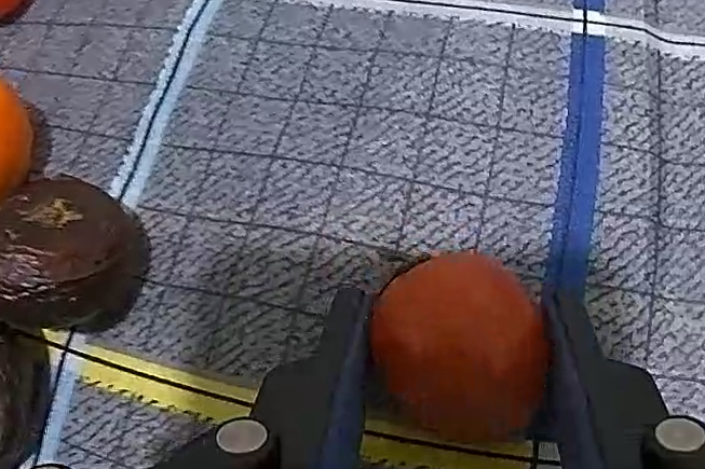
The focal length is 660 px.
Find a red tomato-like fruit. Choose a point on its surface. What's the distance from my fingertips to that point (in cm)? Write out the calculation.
Where the fingertips would meet: at (458, 324), depth ≈ 12.9 cm
Red tomato-like fruit: at (459, 341), depth ≈ 10.2 cm
Forward = object depth - fingertip depth = 10.2 - 12.9 = -2.7 cm
Right of the fingertips ≈ 0.0 cm
Down from the fingertips ≈ -0.5 cm
Distance = √(forward² + right² + down²) = √((-2.7)² + 0.0² + (-0.5)²) = 2.7 cm
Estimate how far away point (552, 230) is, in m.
0.14
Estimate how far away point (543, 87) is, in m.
0.16
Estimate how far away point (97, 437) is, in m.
0.12
